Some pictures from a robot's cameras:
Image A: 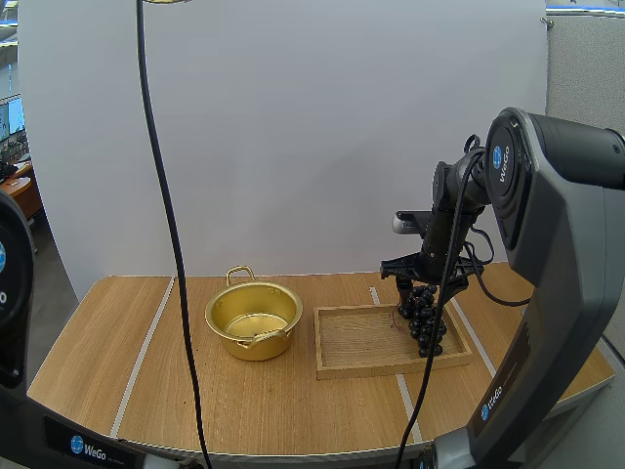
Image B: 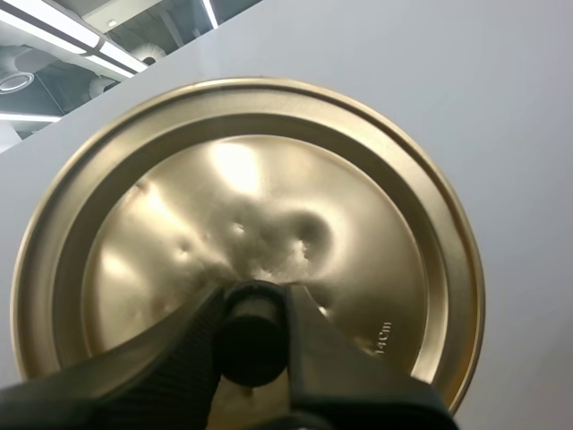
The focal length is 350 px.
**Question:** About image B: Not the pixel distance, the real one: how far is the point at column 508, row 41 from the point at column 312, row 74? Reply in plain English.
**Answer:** About 23 cm.

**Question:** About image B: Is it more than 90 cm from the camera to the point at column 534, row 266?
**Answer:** No.

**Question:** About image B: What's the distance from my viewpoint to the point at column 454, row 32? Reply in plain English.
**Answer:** Looks like 39 cm.

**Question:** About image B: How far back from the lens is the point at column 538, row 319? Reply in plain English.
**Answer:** Depth: 42 cm.

